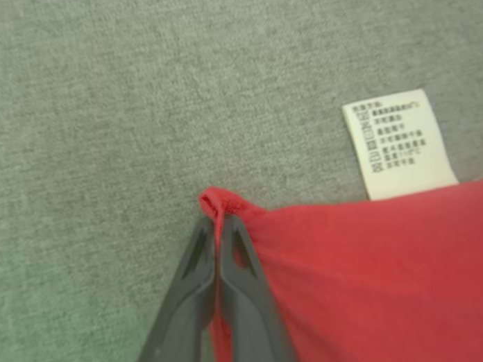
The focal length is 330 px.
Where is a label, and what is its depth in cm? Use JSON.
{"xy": [391, 121], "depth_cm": 9.7}
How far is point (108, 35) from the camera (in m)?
0.096
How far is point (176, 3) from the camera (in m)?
0.099
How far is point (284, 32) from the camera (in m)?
0.099
